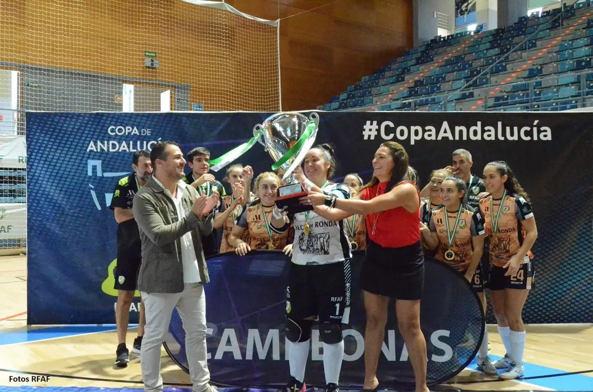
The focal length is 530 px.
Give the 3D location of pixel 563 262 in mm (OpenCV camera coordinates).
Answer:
(2811, 702, 5578)

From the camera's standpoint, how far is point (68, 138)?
18.6 ft

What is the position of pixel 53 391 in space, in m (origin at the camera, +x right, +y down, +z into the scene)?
(-1.67, 1.34, 3.64)

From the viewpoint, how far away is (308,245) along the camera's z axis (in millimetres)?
3268

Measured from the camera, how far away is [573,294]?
560cm

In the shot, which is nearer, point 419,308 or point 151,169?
point 419,308

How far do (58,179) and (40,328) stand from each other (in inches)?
62.0

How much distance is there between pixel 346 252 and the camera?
3.29 m

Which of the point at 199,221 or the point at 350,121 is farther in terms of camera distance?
the point at 350,121

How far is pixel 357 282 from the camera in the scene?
3770 millimetres

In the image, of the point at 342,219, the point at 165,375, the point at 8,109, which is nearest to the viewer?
the point at 342,219

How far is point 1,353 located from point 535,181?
5412 mm

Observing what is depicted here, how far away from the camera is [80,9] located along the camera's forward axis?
37.3 ft

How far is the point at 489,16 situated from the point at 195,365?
20459 millimetres

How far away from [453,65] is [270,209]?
1266 centimetres

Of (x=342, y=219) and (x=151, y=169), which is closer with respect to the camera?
(x=342, y=219)

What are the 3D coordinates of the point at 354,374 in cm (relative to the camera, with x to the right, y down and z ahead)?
(40, 125, 371)

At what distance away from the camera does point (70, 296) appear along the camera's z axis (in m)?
5.67

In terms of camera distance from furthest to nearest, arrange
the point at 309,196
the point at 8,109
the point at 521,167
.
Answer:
the point at 8,109 → the point at 521,167 → the point at 309,196

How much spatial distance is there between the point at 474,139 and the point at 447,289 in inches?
95.2

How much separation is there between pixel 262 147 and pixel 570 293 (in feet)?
11.8

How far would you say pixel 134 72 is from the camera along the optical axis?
12.0 metres

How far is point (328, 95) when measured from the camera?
1669 cm
